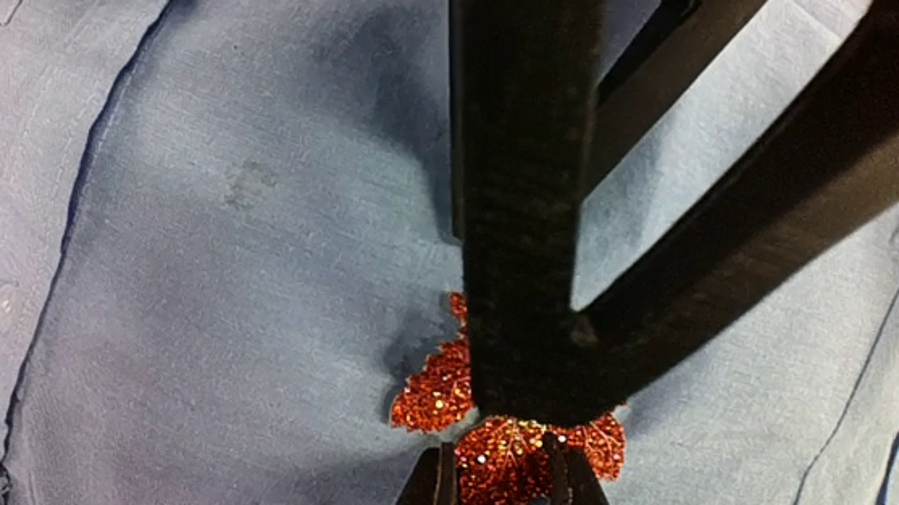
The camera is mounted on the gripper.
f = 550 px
tool tip to the garment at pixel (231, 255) (cm): 6.5
